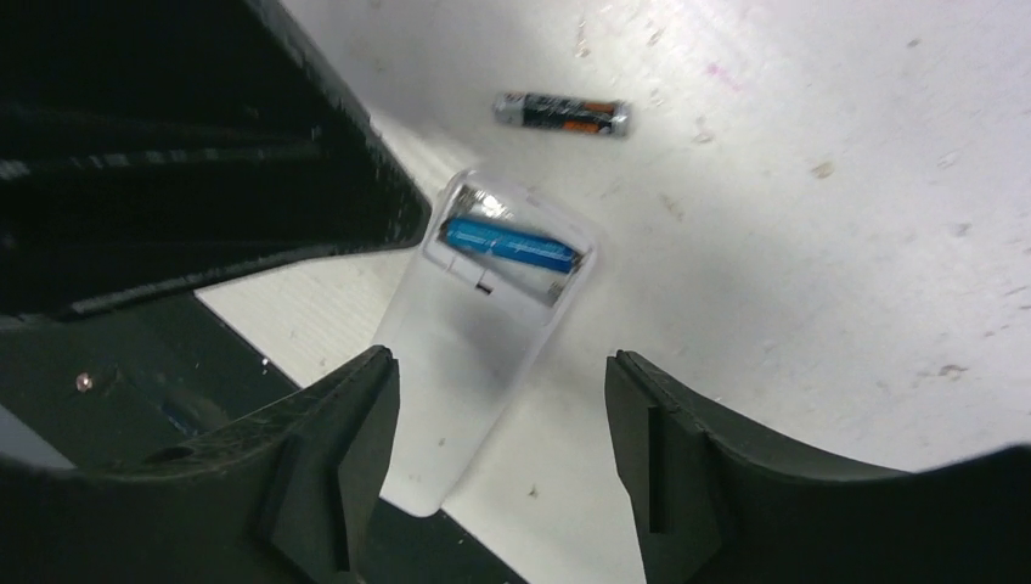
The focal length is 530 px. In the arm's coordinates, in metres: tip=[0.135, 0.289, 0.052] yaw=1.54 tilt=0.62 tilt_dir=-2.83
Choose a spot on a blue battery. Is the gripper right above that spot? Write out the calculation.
Blue battery: at (474, 236)
Going straight down, the gripper lands at: (522, 322)
Gap right in the picture ≈ -0.017 m
Gap up in the picture ≈ 0.027 m
Picture right, in the arm's axes = (cos(yaw), sin(yaw)) = (cos(1.54), sin(1.54)) = (0.031, 1.000)
Picture up, in the arm's axes = (-sin(yaw), cos(yaw)) = (-1.000, 0.031)
Move = gap right × picture right + gap up × picture up = -0.017 × (0.031, 1.000) + 0.027 × (-1.000, 0.031) = (-0.028, -0.016) m
New position = tip + move = (0.135, 0.289) + (-0.028, -0.016) = (0.107, 0.273) m
Distance to move = √((-0.028)² + (-0.016)²) = 0.032 m
Lined up (within 0.02 m)? 0.032 ≥ 0.02, so no
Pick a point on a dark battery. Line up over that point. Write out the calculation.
Dark battery: at (531, 110)
Going straight down, the gripper lands at: (522, 322)
Gap right in the picture ≈ 0.001 m
Gap up in the picture ≈ 0.067 m
Picture right, in the arm's axes = (cos(yaw), sin(yaw)) = (cos(1.54), sin(1.54)) = (0.031, 1.000)
Picture up, in the arm's axes = (-sin(yaw), cos(yaw)) = (-1.000, 0.031)
Move = gap right × picture right + gap up × picture up = 0.001 × (0.031, 1.000) + 0.067 × (-1.000, 0.031) = (-0.067, 0.003) m
New position = tip + move = (0.135, 0.289) + (-0.067, 0.003) = (0.068, 0.292) m
Distance to move = √((-0.067)² + 0.003²) = 0.067 m
Lined up before moving (within 0.02 m)? 0.067 ≥ 0.02, so no
